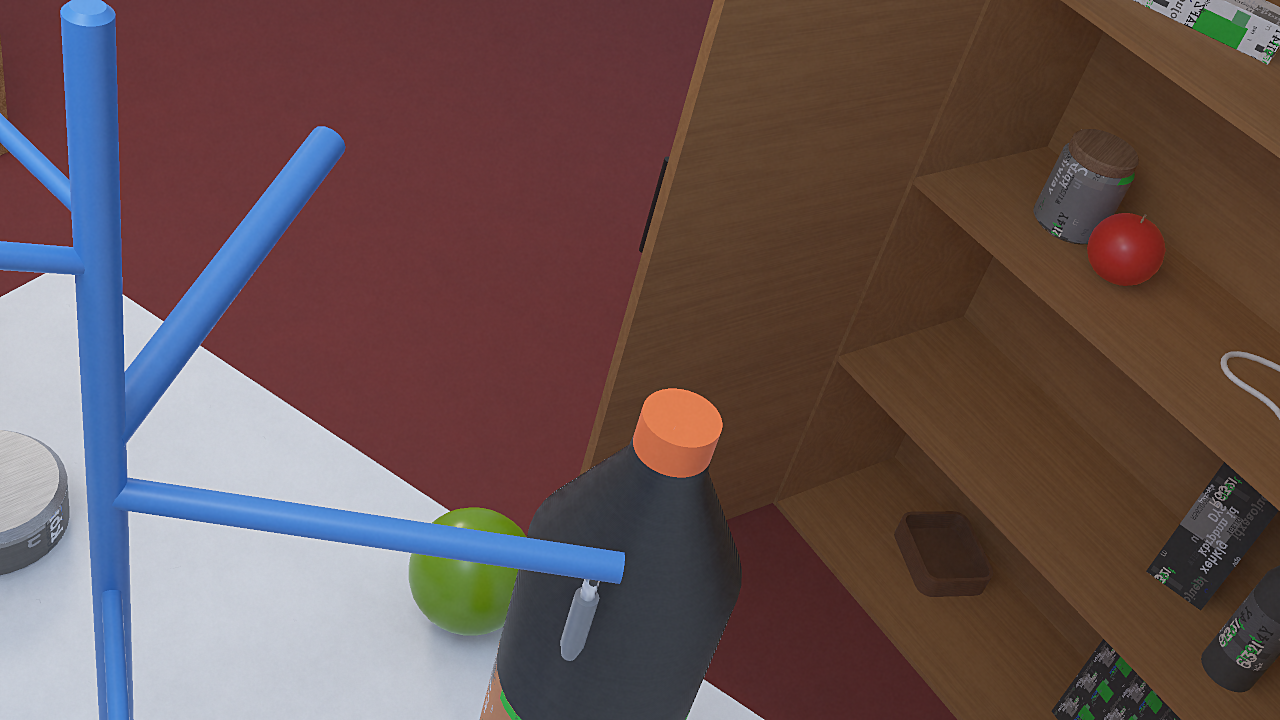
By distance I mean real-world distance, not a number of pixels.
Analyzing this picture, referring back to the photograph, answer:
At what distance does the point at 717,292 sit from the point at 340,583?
817 millimetres

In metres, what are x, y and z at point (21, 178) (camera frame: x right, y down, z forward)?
(-0.939, -0.275, 2.144)

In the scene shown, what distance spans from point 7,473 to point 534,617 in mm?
376

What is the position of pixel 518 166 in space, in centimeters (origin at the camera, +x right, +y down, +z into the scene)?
(-21.1, -33.7, 245.7)

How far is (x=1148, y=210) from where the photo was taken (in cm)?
164.4

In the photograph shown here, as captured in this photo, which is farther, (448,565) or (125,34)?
(125,34)

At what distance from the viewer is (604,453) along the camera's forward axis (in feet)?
5.415

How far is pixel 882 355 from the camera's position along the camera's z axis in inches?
71.62

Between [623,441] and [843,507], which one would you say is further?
[843,507]

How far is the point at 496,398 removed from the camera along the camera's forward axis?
202.1 cm

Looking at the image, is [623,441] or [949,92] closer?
[949,92]

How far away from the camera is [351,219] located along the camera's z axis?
2.247 m

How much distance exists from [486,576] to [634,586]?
0.247 meters

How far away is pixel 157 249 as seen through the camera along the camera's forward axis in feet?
6.872

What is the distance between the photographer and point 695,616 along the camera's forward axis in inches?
21.17

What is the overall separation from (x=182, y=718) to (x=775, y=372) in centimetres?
111.0

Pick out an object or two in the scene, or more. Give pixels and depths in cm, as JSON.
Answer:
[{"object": "bottle", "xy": [656, 594], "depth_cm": 52.8}]

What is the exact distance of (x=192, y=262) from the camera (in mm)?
2091
